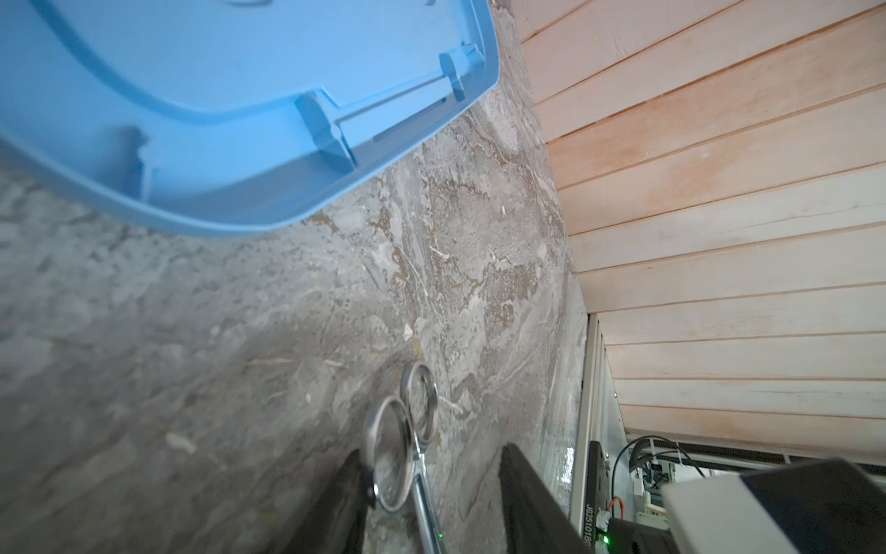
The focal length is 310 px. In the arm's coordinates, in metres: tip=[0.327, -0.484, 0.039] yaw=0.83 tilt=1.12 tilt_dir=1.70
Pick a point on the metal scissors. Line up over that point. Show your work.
Metal scissors: pixel (416, 437)
Going straight down, the gripper lands at: (378, 456)
Gap right in the image ≈ 0.019 m
Gap up in the image ≈ 0.004 m
Image right, in the arm's axes = (cos(yaw), sin(yaw)) = (cos(0.83), sin(0.83)) = (0.675, 0.738)
Image up, in the arm's axes = (-sin(yaw), cos(yaw)) = (-0.738, 0.675)
Move = gap right × image right + gap up × image up = 0.019 × (0.675, 0.738) + 0.004 × (-0.738, 0.675) = (0.010, 0.017) m
Goal = tip + move = (0.327, -0.484) + (0.010, 0.017) = (0.337, -0.467) m
Distance to move = √(0.010² + 0.017²) = 0.01972 m
Already lined up (within 0.02 m)? 0.01972 < 0.02, so yes
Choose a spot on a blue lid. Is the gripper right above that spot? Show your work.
Blue lid: pixel (204, 116)
Going straight down, the gripper lands at: (378, 456)
Gap right in the image ≈ -0.068 m
Gap up in the image ≈ 0.077 m
Image right, in the arm's axes = (cos(yaw), sin(yaw)) = (cos(0.83), sin(0.83)) = (0.675, 0.738)
Image up, in the arm's axes = (-sin(yaw), cos(yaw)) = (-0.738, 0.675)
Move = gap right × image right + gap up × image up = -0.068 × (0.675, 0.738) + 0.077 × (-0.738, 0.675) = (-0.103, 0.002) m
Goal = tip + move = (0.327, -0.484) + (-0.103, 0.002) = (0.224, -0.482) m
Distance to move = √((-0.103)² + 0.002²) = 0.103 m
Lined up (within 0.02 m)? 0.103 ≥ 0.02, so no
